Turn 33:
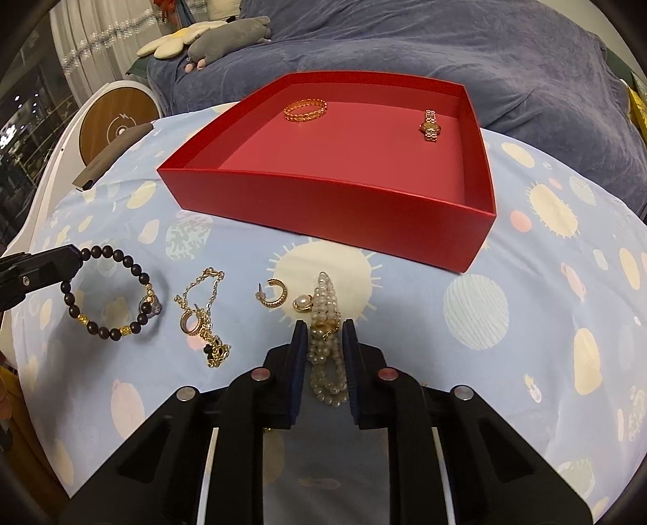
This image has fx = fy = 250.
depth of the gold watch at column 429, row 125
About 8.7 in

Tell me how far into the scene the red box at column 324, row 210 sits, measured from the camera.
About 5.4 in

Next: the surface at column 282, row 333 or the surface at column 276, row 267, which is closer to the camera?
The surface at column 282, row 333

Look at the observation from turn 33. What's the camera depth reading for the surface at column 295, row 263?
About 6.1 in

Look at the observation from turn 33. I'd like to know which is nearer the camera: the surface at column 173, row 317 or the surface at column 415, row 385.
The surface at column 415, row 385

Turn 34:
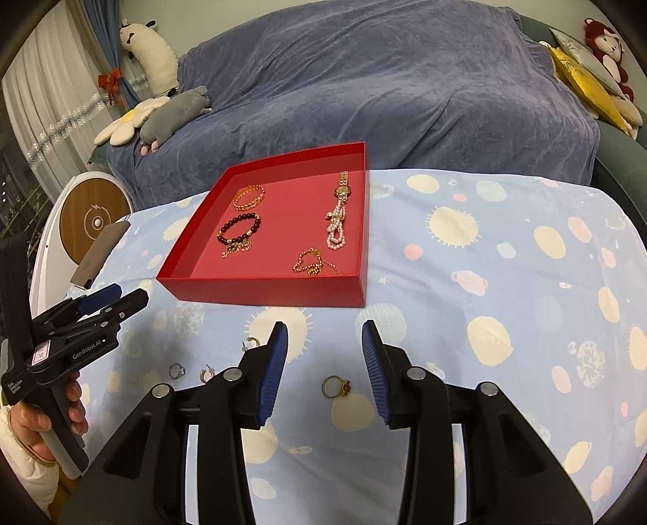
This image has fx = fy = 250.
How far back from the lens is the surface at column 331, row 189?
About 13.8 in

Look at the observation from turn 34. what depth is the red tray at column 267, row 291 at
About 8.9 in

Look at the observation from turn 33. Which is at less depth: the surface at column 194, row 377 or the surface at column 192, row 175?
The surface at column 194, row 377

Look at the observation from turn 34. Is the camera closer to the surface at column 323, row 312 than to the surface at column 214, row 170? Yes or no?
Yes

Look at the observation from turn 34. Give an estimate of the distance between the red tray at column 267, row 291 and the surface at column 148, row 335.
About 7.6 in

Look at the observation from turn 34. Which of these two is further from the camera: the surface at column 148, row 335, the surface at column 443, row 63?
The surface at column 443, row 63

